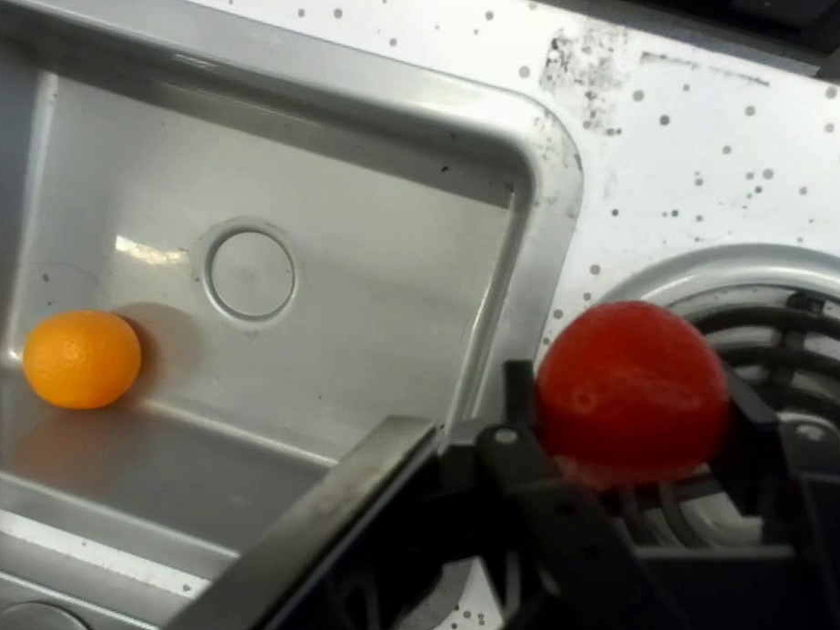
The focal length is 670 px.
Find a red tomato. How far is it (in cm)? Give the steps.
Pixel: (633, 389)
Edge pixels: (537, 403), (726, 382)
Apparent size = √((726 - 537)² + (403 - 382)²) = 190 px
True size ≈ 3.9 cm
Depth = focal length · true size / apparent size = 670 · 3.9 / 190 = 13.8 cm
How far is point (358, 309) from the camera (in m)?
0.291
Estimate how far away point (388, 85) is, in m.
0.213
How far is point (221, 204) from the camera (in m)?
0.291
